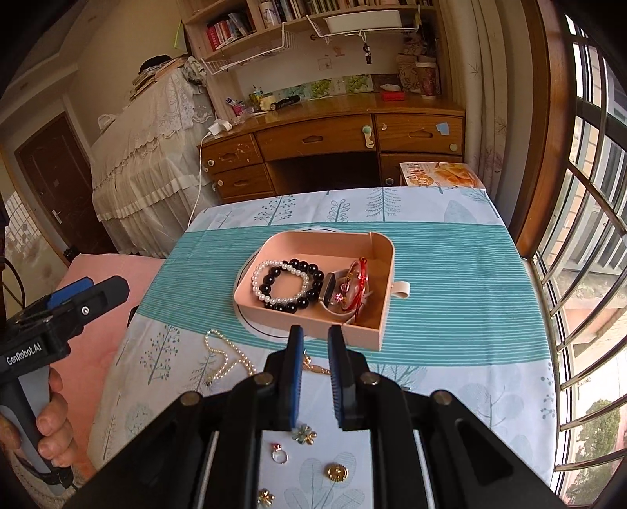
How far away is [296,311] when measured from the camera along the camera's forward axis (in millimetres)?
293

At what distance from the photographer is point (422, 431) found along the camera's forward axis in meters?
0.06

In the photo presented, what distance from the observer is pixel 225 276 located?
14.87 inches

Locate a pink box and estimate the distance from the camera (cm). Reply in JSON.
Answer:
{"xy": [310, 325], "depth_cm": 24.5}

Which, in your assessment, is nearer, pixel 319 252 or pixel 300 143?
pixel 319 252

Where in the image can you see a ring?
(280,456)

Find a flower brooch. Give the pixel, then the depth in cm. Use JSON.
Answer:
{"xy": [305, 434], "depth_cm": 19.5}

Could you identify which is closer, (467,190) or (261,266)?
(261,266)

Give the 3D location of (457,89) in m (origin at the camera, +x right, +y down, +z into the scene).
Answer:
(0.536, -0.679, 0.582)

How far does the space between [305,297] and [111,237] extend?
2.47 m

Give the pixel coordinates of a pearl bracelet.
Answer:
(280, 284)

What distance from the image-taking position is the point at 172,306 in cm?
36.2

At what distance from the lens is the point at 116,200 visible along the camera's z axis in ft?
4.16

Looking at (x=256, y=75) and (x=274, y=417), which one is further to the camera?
(x=256, y=75)

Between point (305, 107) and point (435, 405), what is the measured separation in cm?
118.4

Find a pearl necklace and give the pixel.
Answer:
(231, 356)

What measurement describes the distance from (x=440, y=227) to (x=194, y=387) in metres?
0.42

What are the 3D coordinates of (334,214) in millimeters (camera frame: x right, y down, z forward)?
(35, -99, 416)

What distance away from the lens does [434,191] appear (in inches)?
15.65

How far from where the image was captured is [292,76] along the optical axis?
3.435 feet

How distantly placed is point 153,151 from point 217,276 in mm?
1166

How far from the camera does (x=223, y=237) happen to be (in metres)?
0.46
